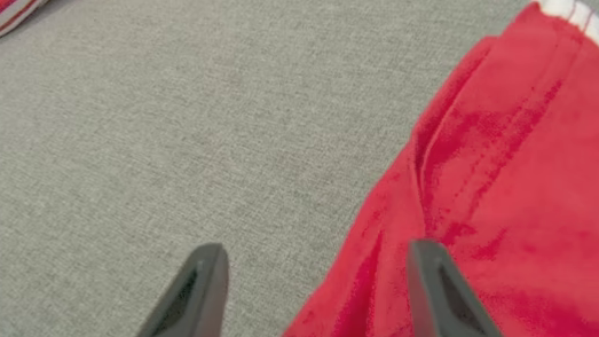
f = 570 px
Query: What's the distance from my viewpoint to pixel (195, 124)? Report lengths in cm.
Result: 27.1cm
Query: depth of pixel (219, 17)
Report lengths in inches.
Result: 13.0in
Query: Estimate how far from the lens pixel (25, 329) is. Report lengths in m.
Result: 0.231m
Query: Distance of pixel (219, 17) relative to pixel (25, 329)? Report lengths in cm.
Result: 19.5cm
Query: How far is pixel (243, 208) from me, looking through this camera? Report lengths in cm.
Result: 22.8cm
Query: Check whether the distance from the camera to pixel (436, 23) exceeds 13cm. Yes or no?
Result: Yes
